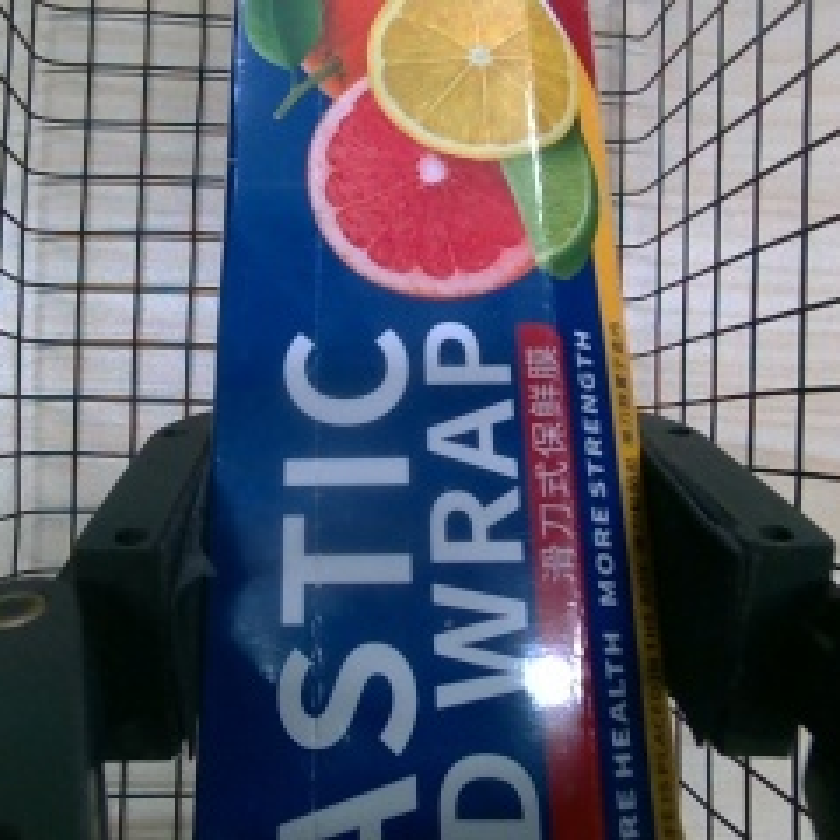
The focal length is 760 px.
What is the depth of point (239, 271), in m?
0.08
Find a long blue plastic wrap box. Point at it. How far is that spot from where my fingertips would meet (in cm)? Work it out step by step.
Where the fingertips would meet: at (411, 470), depth: about 11.4 cm
Long blue plastic wrap box: at (418, 526), depth: about 7.4 cm
Forward = object depth - fingertip depth = 7.4 - 11.4 = -4.0 cm
Right of the fingertips: about -0.3 cm
Down from the fingertips: about 0.3 cm
Total distance = sqrt(forward^2 + right^2 + down^2) = sqrt((-4.0)^2 + (-0.3)^2 + 0.3^2) = 4.0 cm
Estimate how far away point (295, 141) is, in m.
0.08
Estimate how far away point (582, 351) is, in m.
0.08
